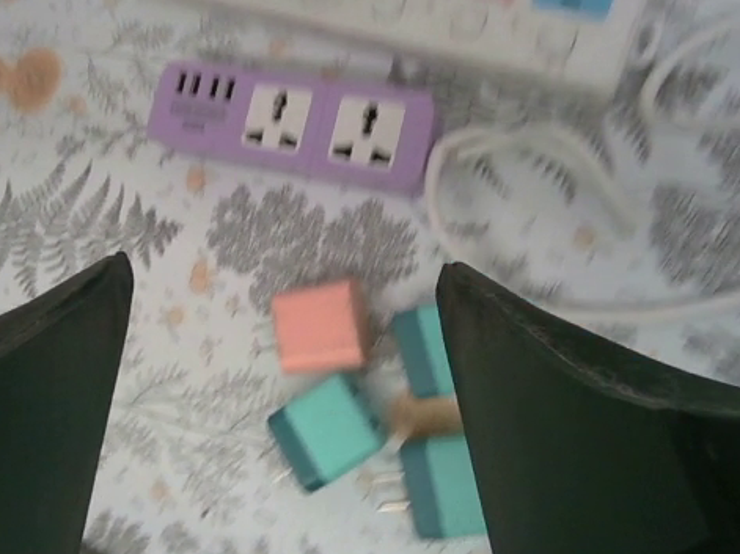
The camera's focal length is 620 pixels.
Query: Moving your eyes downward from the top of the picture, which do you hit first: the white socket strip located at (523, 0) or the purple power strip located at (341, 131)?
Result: the white socket strip
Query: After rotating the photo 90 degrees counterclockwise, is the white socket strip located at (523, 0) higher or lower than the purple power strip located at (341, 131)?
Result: higher
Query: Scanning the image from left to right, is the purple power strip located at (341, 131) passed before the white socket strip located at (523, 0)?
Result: yes
